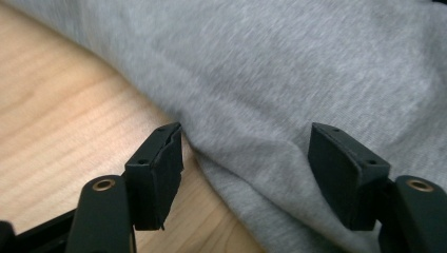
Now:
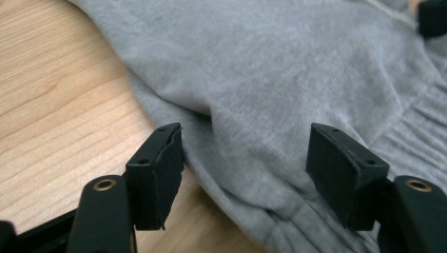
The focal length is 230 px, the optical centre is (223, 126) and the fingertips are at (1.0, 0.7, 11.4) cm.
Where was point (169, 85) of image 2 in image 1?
[162, 92]
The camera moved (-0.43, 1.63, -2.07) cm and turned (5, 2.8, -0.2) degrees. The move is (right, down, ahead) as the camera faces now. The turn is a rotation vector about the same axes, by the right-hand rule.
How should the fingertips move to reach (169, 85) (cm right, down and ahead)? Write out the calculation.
Same point in image 1: (162, 92)
Lens distortion: small
With the camera's turn undone = (162, 92) rotated by (-5, -2.8, 0.2) degrees = (151, 112)
Parallax in y = 112 - 85 = 27 px
Pixels from centre = 112 - 126 = -14 px
Depth = (focal length × move down - pixels from centre × move ahead) / parallax = (230 × 1.63 - (-14) × (-2.07)) / 27 = (374.9 - 28.98) / 27 = 345.92 / 27 = 12.8 cm
Right of the camera = (x - centre x) × depth / focal length = (169 - 223) × 12.8 / 230 = -3.0 cm
Down from the camera = (y - centre y) × depth / focal length = (85 - 126) × 12.8 / 230 = -2.3 cm
Offset = (right, down, depth) - fingertips = (-3.0, -2.3, 12.8) - (1.0, 0.7, 11.4) = (-4.0, -3.0, 1.4) cm
Would closing now pinch that exact spot? no
